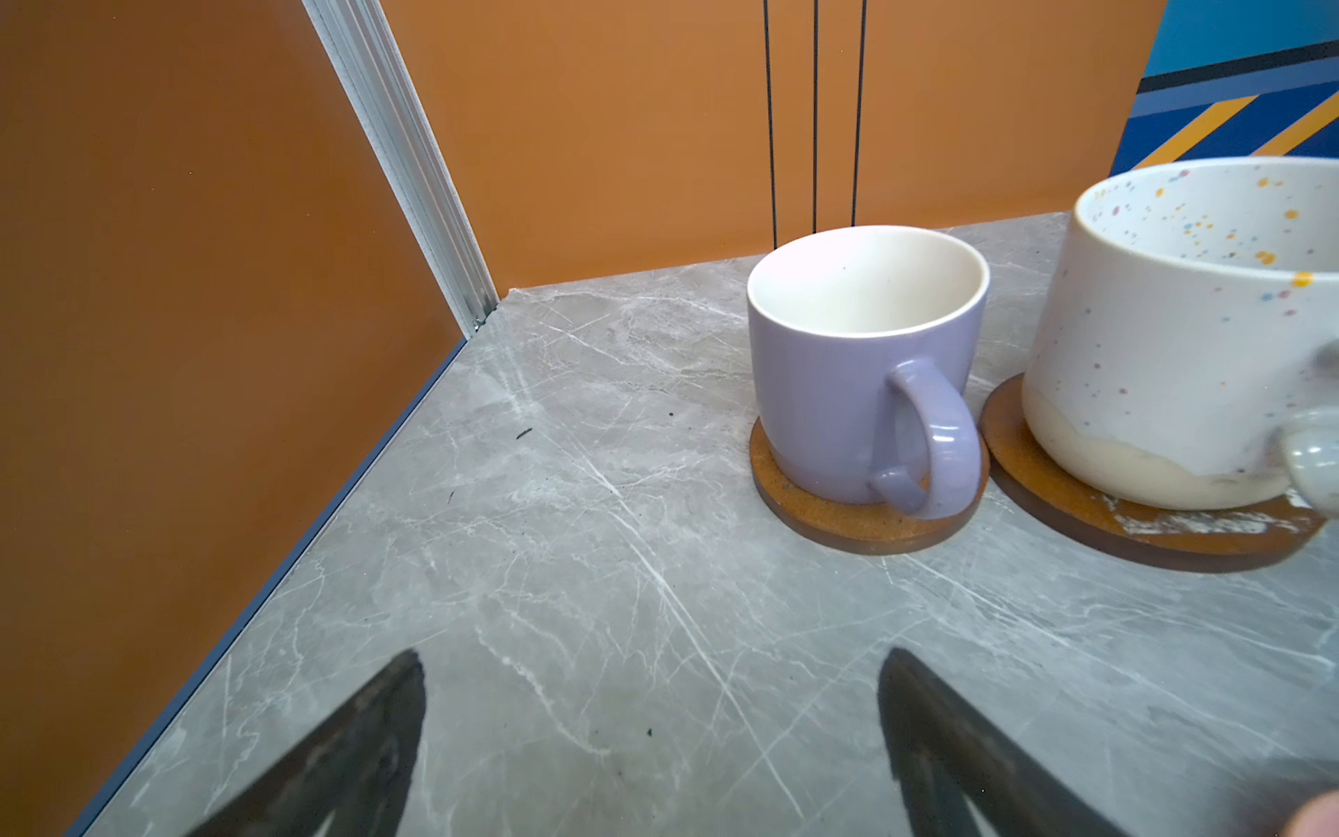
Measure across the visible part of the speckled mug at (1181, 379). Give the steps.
Real span ≈ 12.1 cm
Edge pixels: (1181, 162), (1181, 509)
Span in the image = 509 − 162 = 347 px
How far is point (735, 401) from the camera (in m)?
0.299
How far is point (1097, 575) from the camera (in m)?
0.178
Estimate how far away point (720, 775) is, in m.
0.156
